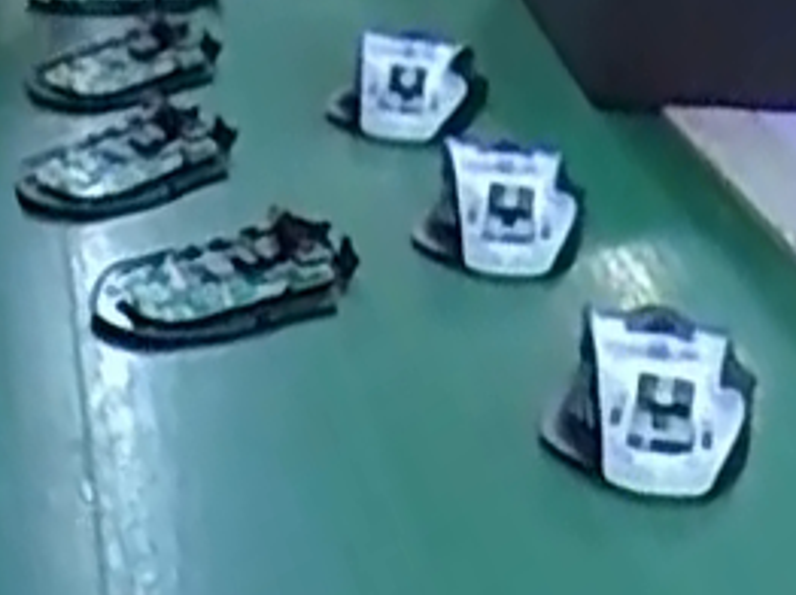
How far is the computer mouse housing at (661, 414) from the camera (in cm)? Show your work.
Edge pixels: (540, 422), (752, 420)
Physical size ≈ 7.9 cm
Apparent size = √((752 − 540)² + (422 − 420)²) = 212 px
Focal length ≈ 1740 px
Distance from the camera = focal length × physical size / apparent size = 1740 × 7.9 / 212 = 64.8 cm
